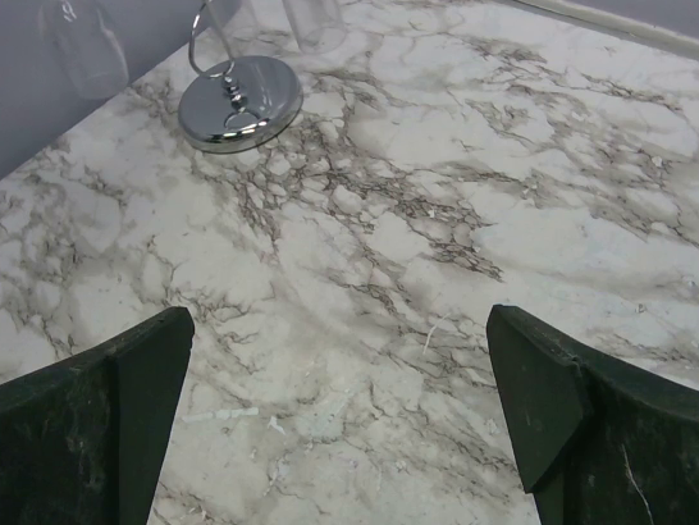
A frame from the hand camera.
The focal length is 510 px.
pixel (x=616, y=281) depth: 38.4 centimetres
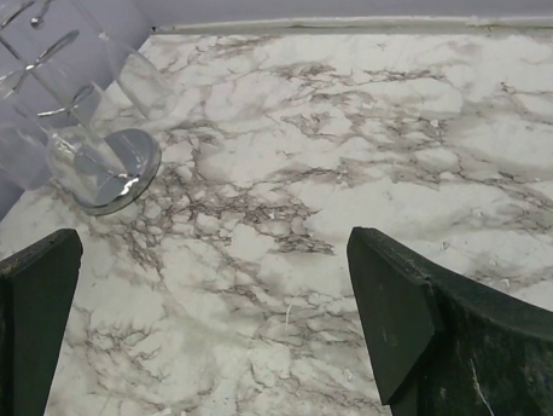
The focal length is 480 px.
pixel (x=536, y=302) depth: 39.7 centimetres
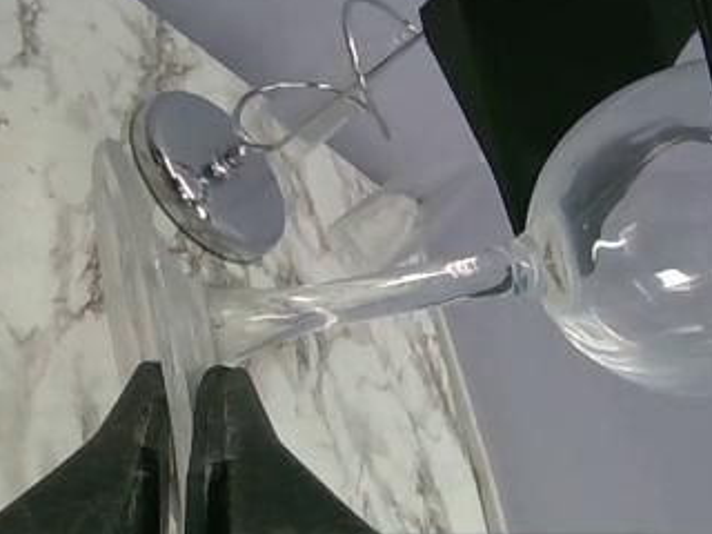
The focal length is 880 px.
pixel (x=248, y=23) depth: 82.3 centimetres
